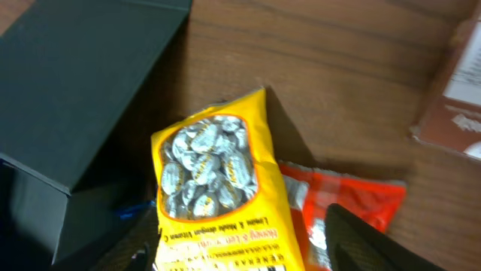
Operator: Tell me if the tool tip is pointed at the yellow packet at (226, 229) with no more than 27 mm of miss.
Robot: no
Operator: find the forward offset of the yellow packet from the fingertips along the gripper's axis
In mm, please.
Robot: 61 mm
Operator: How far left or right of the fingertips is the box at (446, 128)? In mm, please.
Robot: right 123 mm
